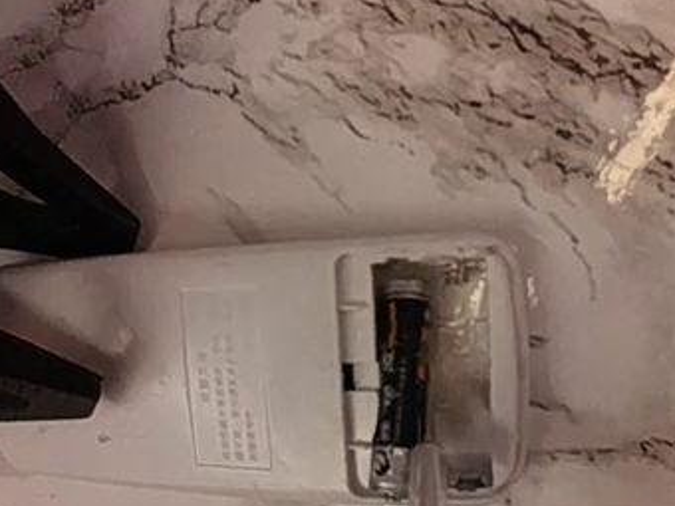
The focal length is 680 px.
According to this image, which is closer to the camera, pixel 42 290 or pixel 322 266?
pixel 322 266

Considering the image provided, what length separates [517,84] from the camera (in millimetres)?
135

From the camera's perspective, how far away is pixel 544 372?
0.134 meters

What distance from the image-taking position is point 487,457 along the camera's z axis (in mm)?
124

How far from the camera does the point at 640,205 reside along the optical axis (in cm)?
12.7

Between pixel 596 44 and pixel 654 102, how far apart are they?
0.055 ft

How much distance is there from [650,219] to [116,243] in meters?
0.120

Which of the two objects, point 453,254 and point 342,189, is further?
point 342,189

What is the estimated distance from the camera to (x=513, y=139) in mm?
135

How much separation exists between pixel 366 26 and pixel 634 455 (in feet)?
0.355

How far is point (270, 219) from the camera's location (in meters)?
0.154

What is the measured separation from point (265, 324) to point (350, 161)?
40 mm

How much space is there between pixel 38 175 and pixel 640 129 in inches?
5.02

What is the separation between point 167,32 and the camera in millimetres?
163

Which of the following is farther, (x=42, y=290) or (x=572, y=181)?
(x=42, y=290)

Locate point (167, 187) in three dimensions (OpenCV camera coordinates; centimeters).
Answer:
(-4.1, -1.6, 16.3)

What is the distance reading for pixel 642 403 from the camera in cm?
12.7

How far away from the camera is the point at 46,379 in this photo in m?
0.125

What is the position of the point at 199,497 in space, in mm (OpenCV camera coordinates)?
(-36, 61, 163)

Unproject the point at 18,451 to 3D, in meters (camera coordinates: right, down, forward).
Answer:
(-0.084, 0.050, 0.161)

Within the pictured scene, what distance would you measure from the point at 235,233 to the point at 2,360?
2.39 inches
